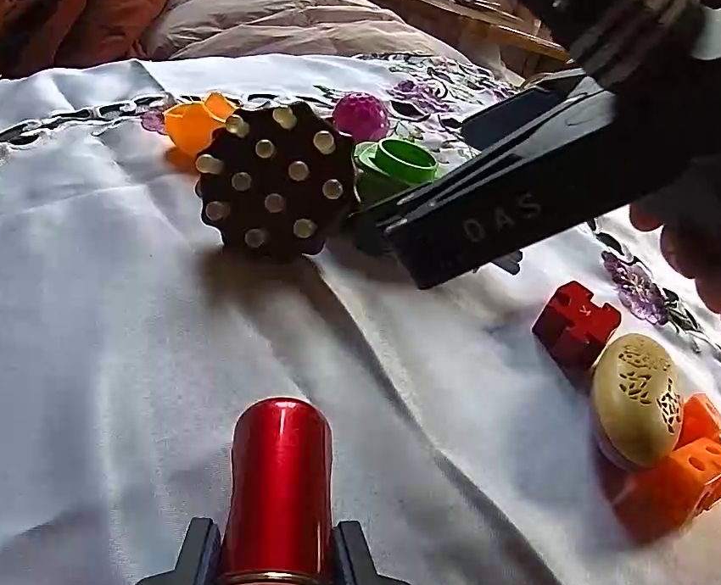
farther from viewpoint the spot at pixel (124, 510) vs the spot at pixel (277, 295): The spot at pixel (277, 295)
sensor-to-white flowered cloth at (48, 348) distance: 14 centimeters
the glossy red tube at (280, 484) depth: 11 centimeters
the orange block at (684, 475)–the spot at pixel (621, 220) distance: 25 centimeters
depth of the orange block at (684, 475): 15 centimeters
